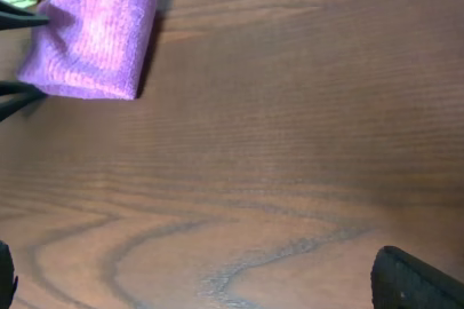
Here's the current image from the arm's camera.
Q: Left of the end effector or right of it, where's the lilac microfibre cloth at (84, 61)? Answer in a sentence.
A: Compared with the jaws, the lilac microfibre cloth is off to the left.
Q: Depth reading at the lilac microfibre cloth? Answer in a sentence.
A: The camera sees the lilac microfibre cloth at a depth of 14.6 inches.
